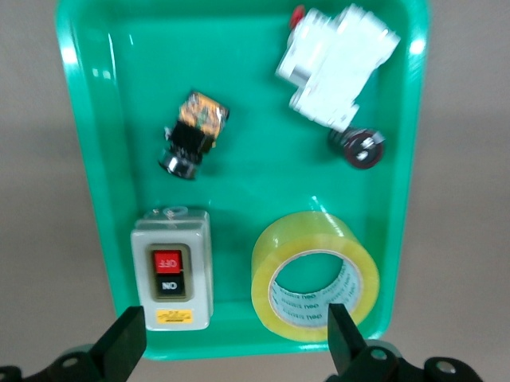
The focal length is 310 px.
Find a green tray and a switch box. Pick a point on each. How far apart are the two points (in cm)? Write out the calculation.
Green tray: pixel (135, 55), depth: about 23.6 cm
Switch box: pixel (170, 239), depth: about 23.3 cm
Gap in the image plane: about 14.4 cm
Depth gap = 23.6 - 23.3 = 0.3 cm
Total distance = sqrt(gap in the image plane^2 + depth gap^2) = sqrt(14.4^2 + 0.3^2) = 14.4 cm
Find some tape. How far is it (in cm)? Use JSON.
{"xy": [291, 310], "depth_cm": 28.8}
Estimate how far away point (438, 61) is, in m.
0.250
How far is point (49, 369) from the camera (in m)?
0.101
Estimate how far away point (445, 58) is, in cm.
24.9
